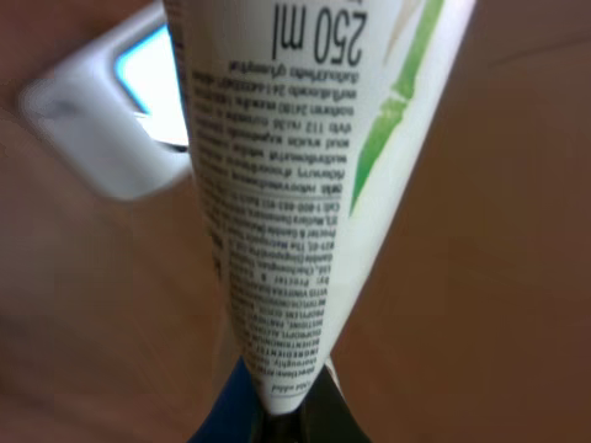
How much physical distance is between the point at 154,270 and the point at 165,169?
7.6cm

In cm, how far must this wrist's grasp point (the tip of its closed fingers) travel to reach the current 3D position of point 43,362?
20.7

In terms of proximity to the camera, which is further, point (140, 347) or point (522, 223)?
point (522, 223)

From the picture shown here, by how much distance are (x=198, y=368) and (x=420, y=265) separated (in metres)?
0.277

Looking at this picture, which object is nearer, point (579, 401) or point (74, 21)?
point (74, 21)

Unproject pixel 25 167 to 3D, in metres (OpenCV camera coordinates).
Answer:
(-0.164, -0.032, 0.236)

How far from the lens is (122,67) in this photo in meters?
0.236

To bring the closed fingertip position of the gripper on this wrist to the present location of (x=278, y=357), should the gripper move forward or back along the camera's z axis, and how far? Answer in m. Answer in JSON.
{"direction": "back", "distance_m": 0.028}

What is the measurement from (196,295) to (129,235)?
7.5 cm

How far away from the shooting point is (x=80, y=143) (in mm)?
264

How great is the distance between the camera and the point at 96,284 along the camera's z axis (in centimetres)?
26.2

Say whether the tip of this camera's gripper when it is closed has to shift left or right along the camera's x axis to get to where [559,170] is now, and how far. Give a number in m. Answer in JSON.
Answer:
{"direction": "right", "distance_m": 0.221}

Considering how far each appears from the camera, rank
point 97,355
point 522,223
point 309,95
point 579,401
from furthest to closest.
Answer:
point 579,401, point 522,223, point 97,355, point 309,95

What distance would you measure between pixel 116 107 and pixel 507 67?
0.913 feet

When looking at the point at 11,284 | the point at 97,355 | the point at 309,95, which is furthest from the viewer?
the point at 97,355

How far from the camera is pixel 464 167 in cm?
36.6

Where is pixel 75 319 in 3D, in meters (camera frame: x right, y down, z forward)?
(-0.139, 0.062, 0.249)

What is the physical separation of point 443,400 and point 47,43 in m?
0.654

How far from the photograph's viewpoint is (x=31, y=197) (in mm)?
237

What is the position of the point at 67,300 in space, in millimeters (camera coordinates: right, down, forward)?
(-143, 50, 247)

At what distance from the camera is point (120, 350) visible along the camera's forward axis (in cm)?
26.9

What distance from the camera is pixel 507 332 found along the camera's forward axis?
0.479 metres

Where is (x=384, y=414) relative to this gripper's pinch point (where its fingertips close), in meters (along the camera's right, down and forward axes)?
(0.125, 0.231, 0.456)

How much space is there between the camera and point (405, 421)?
63.7 cm

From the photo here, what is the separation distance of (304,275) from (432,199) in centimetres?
36.9

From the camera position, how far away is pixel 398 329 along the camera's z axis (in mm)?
552
